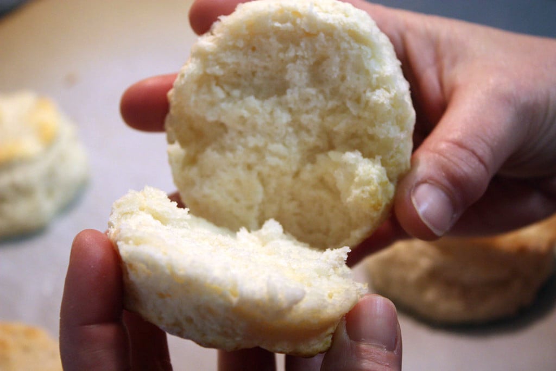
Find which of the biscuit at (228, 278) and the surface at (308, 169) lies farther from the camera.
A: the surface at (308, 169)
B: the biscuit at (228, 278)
A
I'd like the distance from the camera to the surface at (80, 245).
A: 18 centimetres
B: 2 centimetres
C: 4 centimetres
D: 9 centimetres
A
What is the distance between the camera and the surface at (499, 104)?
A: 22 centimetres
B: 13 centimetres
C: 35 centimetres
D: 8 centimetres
A
